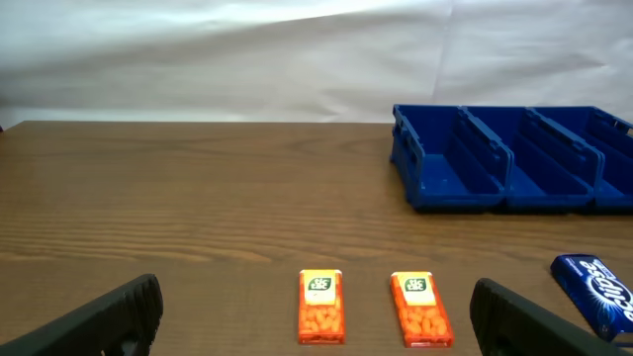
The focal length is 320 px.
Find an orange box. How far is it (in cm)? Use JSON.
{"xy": [321, 315], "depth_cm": 26.1}
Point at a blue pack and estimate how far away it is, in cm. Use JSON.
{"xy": [600, 296], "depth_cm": 26.3}
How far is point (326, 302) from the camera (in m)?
0.271
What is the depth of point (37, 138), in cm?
56.9
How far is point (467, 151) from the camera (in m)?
0.426
